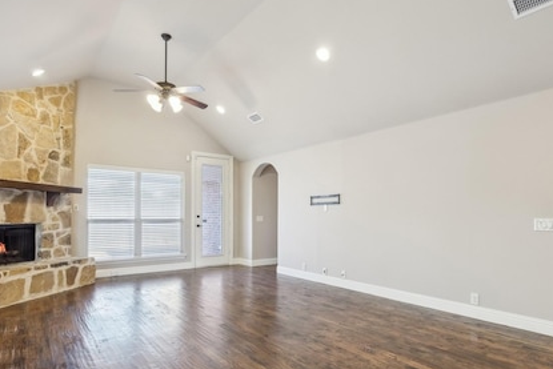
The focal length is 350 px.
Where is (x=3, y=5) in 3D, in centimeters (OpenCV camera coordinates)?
(-235, -152, 336)

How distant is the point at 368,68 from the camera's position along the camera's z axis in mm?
4486

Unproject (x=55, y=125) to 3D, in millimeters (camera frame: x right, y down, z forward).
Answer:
(-3778, -961, 6395)

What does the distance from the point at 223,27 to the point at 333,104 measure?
1.85m

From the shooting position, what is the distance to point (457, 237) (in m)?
4.30

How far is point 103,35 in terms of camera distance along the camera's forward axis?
5203 mm

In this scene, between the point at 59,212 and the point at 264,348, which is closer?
the point at 264,348

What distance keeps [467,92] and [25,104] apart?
21.2ft

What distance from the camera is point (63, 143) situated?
6519 millimetres

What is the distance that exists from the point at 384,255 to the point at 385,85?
2416 mm

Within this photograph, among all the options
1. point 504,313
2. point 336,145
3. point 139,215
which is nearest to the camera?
point 504,313

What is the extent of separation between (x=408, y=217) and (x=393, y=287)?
1.06 metres

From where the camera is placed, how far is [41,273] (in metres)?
5.31

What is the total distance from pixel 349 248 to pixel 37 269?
4.79 meters

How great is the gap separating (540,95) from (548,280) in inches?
77.5

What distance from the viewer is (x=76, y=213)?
6686 mm

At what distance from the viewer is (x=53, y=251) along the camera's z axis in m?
6.13

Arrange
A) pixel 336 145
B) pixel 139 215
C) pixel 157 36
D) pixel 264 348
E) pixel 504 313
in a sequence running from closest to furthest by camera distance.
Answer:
pixel 264 348, pixel 504 313, pixel 157 36, pixel 336 145, pixel 139 215

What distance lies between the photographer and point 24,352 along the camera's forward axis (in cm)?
318

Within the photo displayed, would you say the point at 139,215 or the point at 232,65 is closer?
the point at 232,65

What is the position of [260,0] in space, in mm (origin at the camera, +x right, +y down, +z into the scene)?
(-164, -2076, 4305)

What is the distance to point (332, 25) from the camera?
415cm

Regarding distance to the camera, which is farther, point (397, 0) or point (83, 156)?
point (83, 156)
